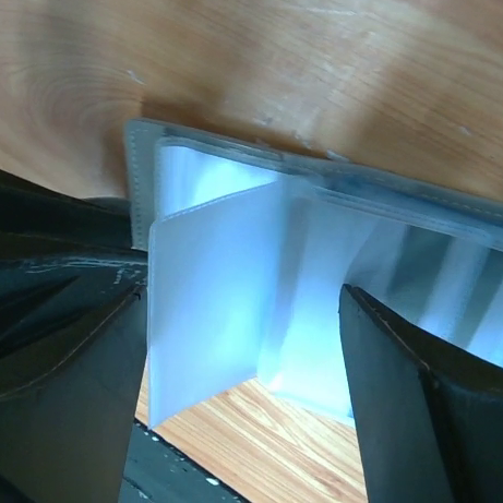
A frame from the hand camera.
what's the side-to-side gap from the fingers to the grey card holder @ x=285, y=225
Report lengths in m.
0.020 right
would 0.01m of forward travel leave the gripper short of the grey card holder @ x=285, y=225
True or false?
True
